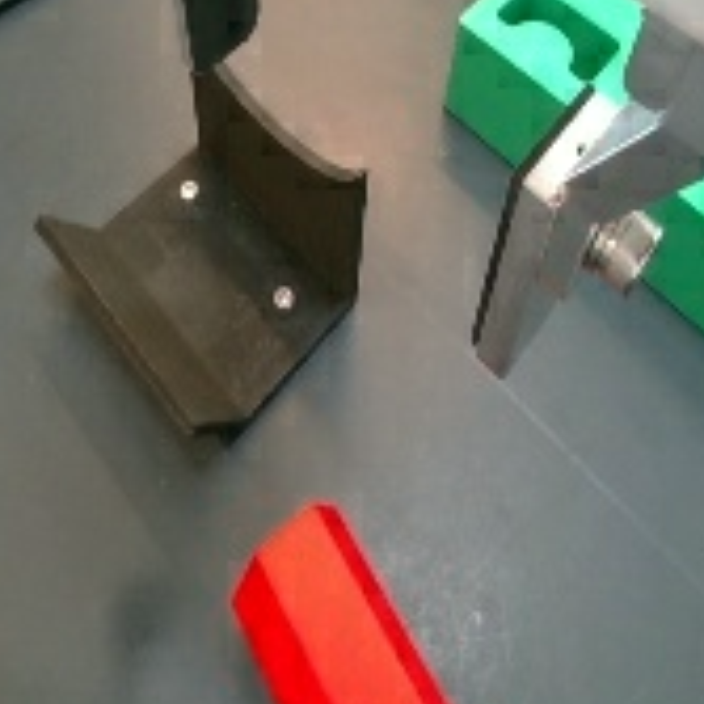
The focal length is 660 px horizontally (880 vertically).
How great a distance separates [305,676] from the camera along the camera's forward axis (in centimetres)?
23.1

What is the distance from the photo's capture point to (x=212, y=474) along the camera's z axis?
30.1 cm

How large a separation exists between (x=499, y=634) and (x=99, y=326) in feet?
0.714

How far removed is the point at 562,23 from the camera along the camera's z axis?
38.5 centimetres

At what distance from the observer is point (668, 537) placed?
0.304 metres

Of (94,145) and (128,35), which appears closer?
(94,145)

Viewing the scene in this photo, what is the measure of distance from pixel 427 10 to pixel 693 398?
25.1 centimetres

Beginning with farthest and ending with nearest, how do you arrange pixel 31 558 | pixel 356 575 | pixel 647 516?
pixel 647 516
pixel 31 558
pixel 356 575

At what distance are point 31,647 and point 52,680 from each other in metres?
0.014

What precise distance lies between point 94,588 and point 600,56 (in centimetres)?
33.8

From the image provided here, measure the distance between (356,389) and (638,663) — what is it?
14.8cm

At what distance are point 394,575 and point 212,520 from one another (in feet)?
0.266

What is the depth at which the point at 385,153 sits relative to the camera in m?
0.388

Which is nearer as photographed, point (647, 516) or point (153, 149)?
point (647, 516)

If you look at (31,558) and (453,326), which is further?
(453,326)

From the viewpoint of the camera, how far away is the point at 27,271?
338 millimetres

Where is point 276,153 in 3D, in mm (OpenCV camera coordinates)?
(-37, -73, 316)

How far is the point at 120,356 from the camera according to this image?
322 mm

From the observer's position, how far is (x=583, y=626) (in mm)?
286

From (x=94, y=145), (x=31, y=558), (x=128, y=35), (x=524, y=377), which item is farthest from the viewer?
(x=128, y=35)

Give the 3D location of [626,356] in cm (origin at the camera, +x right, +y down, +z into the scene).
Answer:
(13.9, 0.1, 34.2)

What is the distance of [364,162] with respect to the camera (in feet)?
1.260

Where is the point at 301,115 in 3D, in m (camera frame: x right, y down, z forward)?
(-0.031, -0.109, 0.397)
